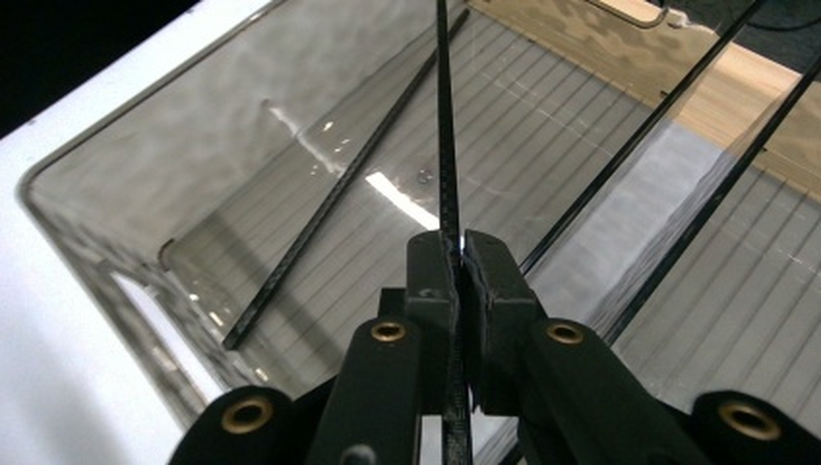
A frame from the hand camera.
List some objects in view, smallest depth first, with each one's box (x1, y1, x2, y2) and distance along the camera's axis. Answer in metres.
clear plastic bin: [21, 0, 819, 420]; 0.214 m
light wooden tray: [471, 0, 821, 198]; 0.225 m

